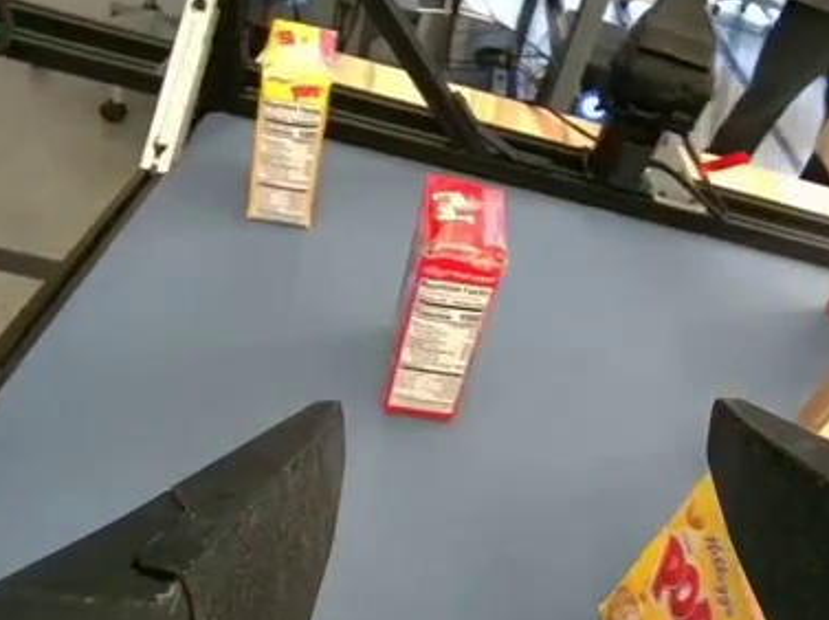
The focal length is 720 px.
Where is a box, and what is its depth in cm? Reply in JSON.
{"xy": [454, 273], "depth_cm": 35.0}
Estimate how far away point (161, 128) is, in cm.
54.5
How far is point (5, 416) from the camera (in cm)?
35.6
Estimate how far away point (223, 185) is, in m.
0.547
